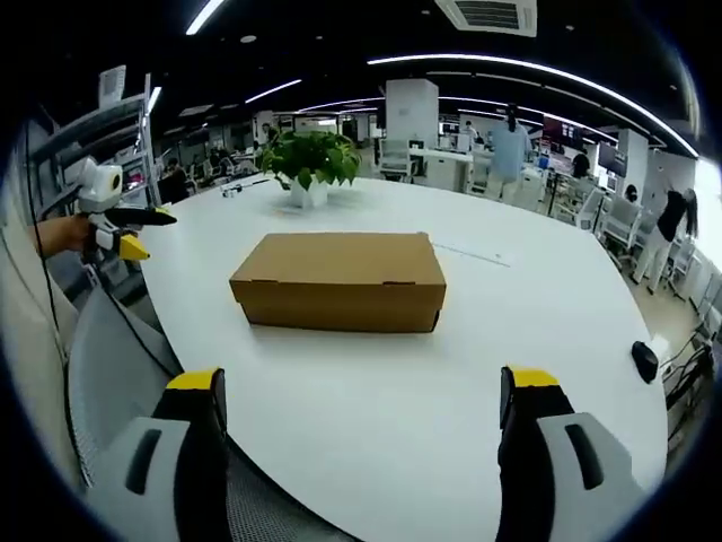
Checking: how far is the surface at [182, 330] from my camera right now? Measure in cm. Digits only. 32.6
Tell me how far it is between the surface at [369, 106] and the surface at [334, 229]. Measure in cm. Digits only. 608.9
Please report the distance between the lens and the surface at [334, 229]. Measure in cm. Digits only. 66.4
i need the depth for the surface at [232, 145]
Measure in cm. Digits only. 522.4
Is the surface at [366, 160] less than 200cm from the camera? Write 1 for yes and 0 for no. 0
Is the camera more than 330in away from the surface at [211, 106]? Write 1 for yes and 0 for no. 0
